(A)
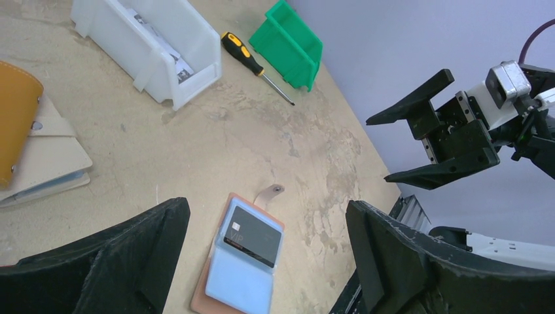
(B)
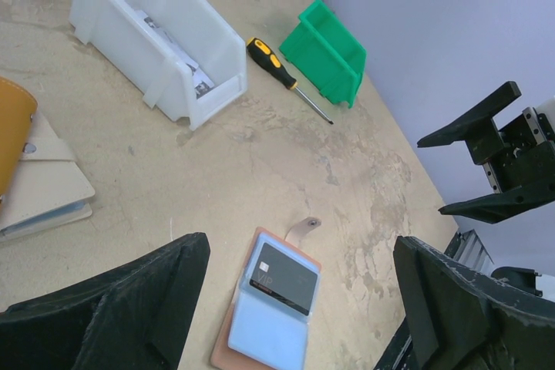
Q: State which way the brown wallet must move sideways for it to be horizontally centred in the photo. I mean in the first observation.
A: Right
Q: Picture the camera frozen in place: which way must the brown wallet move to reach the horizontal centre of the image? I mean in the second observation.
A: Right
